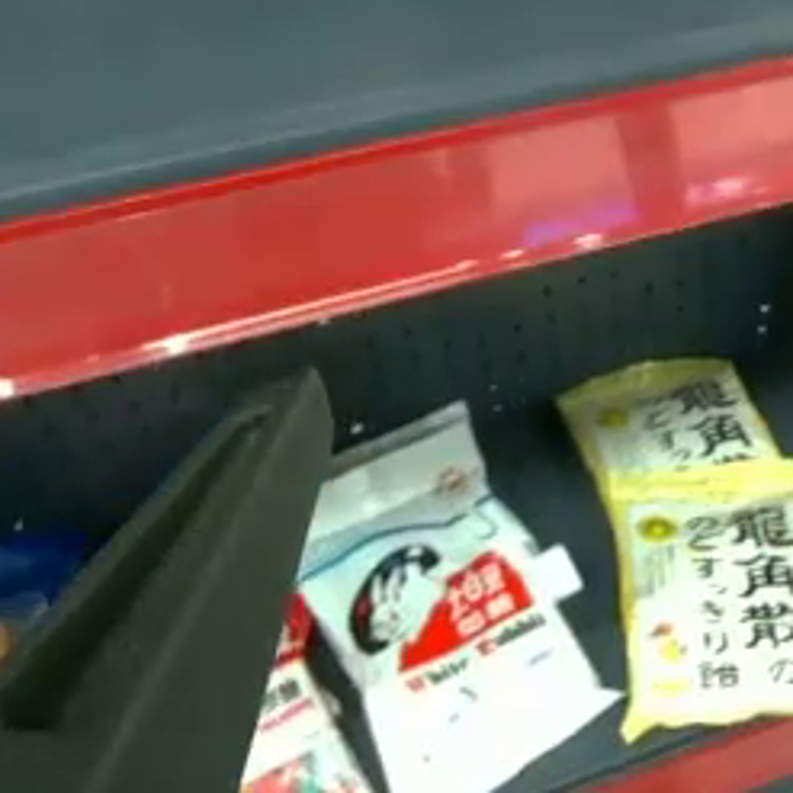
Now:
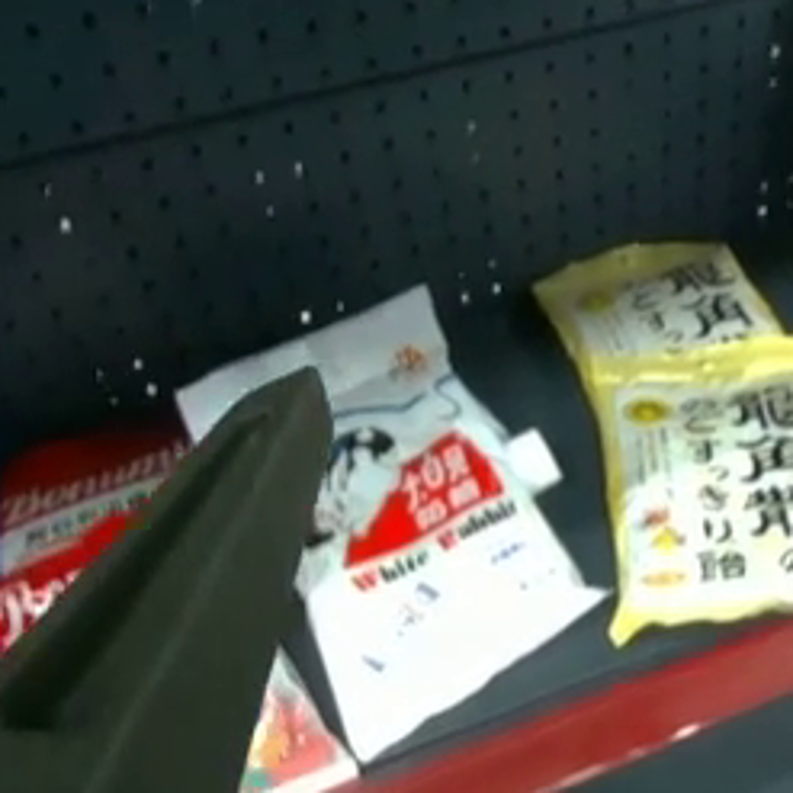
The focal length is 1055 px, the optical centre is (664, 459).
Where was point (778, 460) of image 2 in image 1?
[769, 578]
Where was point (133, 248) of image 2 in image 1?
[216, 379]
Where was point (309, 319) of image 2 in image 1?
[361, 430]
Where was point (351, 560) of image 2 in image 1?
[404, 665]
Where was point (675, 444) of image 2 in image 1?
[681, 561]
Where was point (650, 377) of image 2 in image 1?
[660, 493]
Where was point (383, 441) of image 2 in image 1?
[430, 557]
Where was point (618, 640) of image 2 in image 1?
[628, 738]
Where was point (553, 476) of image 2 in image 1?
[575, 586]
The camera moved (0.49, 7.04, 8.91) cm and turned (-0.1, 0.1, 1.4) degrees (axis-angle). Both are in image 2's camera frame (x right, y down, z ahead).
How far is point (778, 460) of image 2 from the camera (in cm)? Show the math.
In image 1: (769, 578)
Lens distortion: small
Corrected for the turn = (769, 578) rotated by (0.1, -0.1, -1.4) degrees = (770, 574)
Shift in y = 574 - 460 = 114 px
Pixels from centre = 574 - 459 = 115 px
Depth = (focal length * move down - pixels from centre * move ahead) / shift = (1055 * 7.04 - 115 * 8.91) / 114 = (7427.2 - 1024.65) / 114 = 6402.55 / 114 = 56.2 cm
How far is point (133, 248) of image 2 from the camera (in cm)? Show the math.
In image 1: (216, 379)
Lens distortion: small
Corrected for the turn = (216, 379) rotated by (0.1, -0.1, -1.4) degrees = (212, 388)
Shift in y = 388 - 248 = 140 px
Pixels from centre = 388 - 459 = -71 px
Depth = (focal length * move down - pixels from centre * move ahead) / shift = (1055 * 7.04 - (-71) * 8.91) / 140 = (7427.2 - (-632.61)) / 140 = 8059.81 / 140 = 57.6 cm
